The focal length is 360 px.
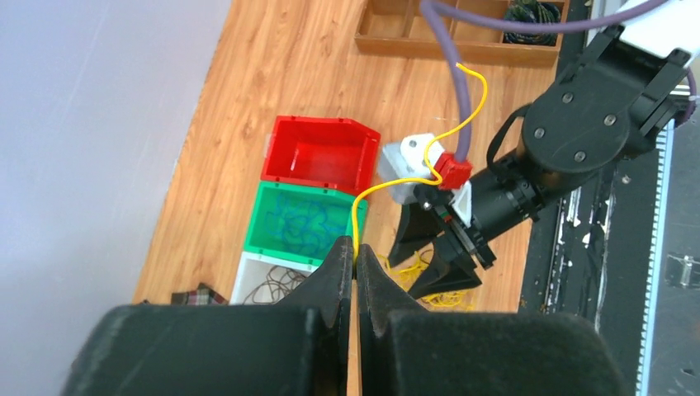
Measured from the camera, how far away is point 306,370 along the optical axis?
0.110 ft

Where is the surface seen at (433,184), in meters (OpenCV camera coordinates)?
(0.050, -0.011, 0.231)

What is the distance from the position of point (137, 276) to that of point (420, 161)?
0.712 m

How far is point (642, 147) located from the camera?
269 millimetres

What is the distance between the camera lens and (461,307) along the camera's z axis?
0.548 m

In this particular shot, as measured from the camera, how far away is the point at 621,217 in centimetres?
51.2

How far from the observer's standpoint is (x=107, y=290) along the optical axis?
66.7cm

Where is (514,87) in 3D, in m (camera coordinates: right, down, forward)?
(0.269, -0.193, 0.601)

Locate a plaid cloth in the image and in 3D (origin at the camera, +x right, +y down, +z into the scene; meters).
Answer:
[194,294], at (-0.304, 0.174, 0.666)

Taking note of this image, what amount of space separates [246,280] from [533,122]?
0.496 m

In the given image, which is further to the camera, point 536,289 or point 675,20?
point 536,289

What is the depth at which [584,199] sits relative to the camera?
1.749 ft

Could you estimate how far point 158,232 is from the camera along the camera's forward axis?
737 mm

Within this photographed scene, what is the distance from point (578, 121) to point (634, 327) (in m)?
0.417

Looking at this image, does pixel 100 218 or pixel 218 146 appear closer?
pixel 100 218

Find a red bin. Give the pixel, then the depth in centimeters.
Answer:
[318, 152], 67.3 centimeters

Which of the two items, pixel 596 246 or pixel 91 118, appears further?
pixel 91 118

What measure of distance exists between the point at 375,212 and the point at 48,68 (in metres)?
0.536

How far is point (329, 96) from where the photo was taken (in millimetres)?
696
